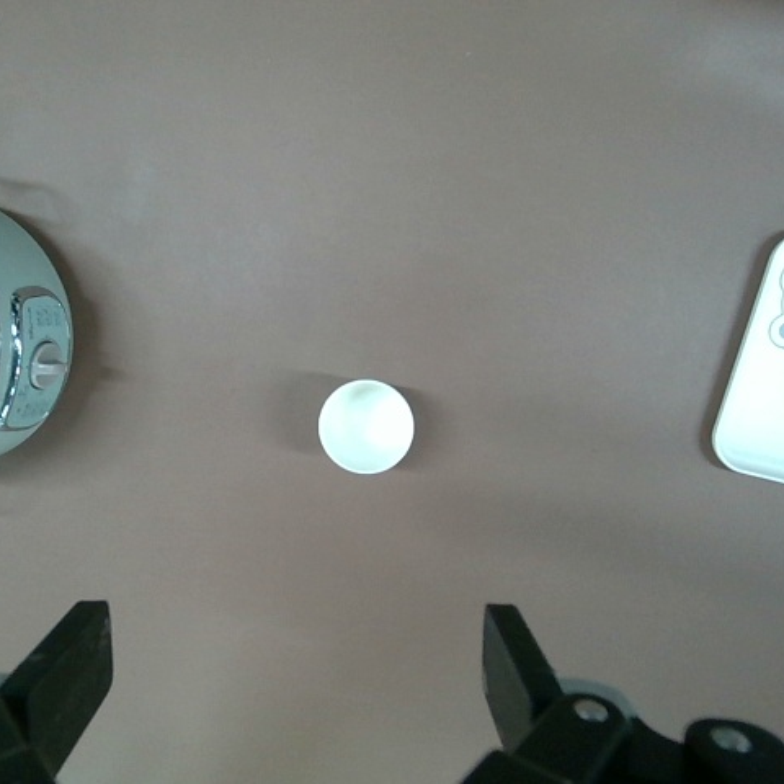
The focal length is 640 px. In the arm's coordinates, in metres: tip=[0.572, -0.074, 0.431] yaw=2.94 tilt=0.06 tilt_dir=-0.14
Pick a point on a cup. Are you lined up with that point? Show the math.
Cup: at (366, 425)
Spot straight below the gripper: (353, 434)
Error right in the picture ≈ 0.011 m
Error up in the picture ≈ 0.006 m
Picture right, in the arm's axes = (cos(yaw), sin(yaw)) = (cos(2.94), sin(2.94)) = (-0.980, 0.200)
Picture up, in the arm's axes = (-sin(yaw), cos(yaw)) = (-0.200, -0.980)
Move = error right · picture right + error up · picture up = 0.011 · (-0.980, 0.200) + 0.006 · (-0.200, -0.980) = (-0.012, -0.004) m
New position = tip + move = (0.572, -0.074) + (-0.012, -0.004) = (0.560, -0.078) m
Length of the move = √((-0.012)² + (-0.004)²) = 0.013 m
Lined up (within 0.02 m)? 0.013 < 0.02, so yes
